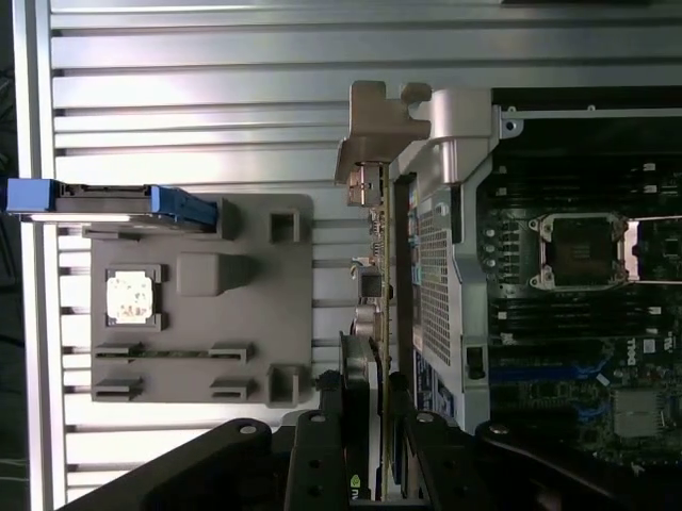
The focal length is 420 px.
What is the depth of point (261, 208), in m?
0.416
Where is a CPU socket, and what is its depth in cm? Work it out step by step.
Position in the image: (581, 244)
Edges: (539, 252), (623, 252)
Size in pixels = 623 - 539 = 84 px
Physical size ~ 8.2 cm
Distance from the camera = focal length * physical size / size in pixels = 420 * 8.2 / 84 = 41.0 cm
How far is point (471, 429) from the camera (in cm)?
25.4
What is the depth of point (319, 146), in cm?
42.1
